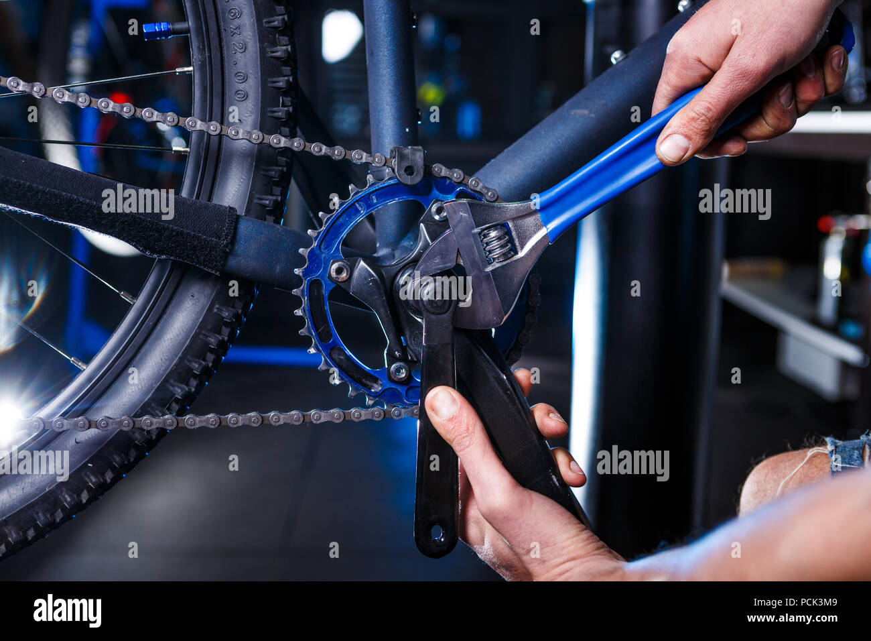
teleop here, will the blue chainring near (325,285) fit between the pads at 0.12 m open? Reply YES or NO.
NO

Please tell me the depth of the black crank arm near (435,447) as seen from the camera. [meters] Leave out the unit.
0.758

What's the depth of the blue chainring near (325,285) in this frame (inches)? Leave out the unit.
30.3

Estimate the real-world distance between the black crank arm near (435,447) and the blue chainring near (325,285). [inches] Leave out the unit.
5.7

